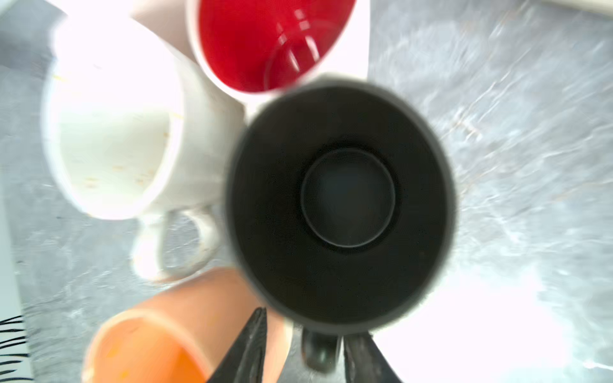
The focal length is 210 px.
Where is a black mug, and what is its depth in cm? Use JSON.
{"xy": [341, 197], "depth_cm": 15.6}
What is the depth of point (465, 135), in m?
0.143
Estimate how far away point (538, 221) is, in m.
0.134
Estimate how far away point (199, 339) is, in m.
0.094
